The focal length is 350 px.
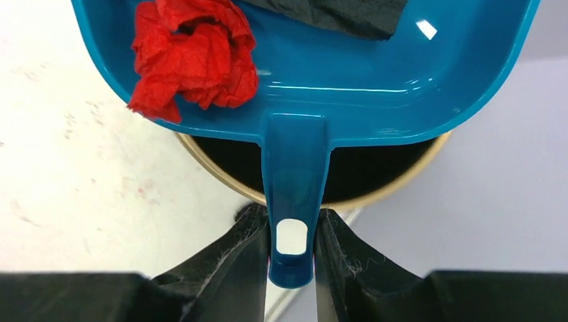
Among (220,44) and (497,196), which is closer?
(220,44)

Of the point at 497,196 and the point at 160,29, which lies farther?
the point at 497,196

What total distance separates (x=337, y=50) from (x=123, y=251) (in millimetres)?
428

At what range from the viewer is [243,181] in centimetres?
20.7

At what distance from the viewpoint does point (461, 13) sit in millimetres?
103

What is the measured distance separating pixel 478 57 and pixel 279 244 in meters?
0.09

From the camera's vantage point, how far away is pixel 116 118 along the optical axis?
419mm

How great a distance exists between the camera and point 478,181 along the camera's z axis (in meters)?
0.44

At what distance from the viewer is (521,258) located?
1.117ft

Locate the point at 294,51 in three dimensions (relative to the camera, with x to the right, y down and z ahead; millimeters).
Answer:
(3, -35, 112)

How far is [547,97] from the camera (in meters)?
0.44

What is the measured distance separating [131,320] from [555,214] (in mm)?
429

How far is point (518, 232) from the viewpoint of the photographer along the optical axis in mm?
359

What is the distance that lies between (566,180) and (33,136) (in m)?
0.58

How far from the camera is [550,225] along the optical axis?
1.111 ft

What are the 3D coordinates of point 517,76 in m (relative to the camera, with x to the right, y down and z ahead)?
(0.352, -0.128, 0.508)

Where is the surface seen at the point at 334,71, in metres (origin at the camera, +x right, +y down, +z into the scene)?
(0.016, -0.029, 0.113)

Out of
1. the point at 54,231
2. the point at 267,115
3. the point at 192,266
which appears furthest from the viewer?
the point at 54,231

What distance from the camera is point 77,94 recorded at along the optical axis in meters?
0.40

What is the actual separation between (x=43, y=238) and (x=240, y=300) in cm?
44.4

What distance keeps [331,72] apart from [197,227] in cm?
39.9

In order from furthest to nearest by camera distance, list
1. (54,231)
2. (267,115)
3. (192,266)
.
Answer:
(54,231), (267,115), (192,266)

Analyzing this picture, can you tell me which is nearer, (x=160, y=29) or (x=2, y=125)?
(x=160, y=29)
